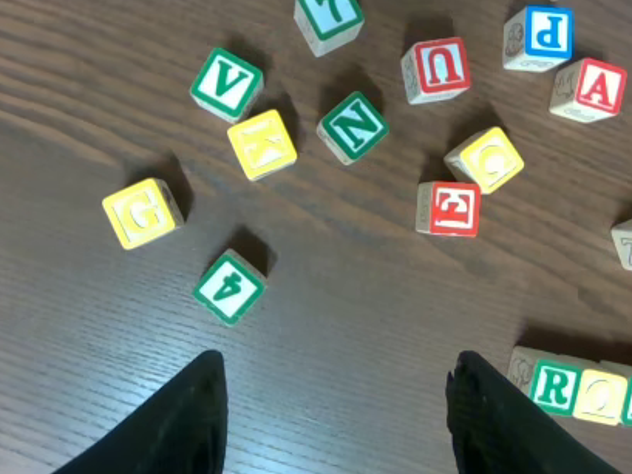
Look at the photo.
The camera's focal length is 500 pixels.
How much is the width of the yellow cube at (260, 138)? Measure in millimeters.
That'd be about 29 millimeters.
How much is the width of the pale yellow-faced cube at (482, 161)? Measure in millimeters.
That'd be about 36 millimeters.
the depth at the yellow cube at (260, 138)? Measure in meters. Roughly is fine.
Roughly 0.28 meters from the viewpoint.
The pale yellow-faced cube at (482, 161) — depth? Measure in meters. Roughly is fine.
Estimated at 0.29 meters.
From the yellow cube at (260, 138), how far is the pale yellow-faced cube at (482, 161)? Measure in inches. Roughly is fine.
Best guess: 5 inches.
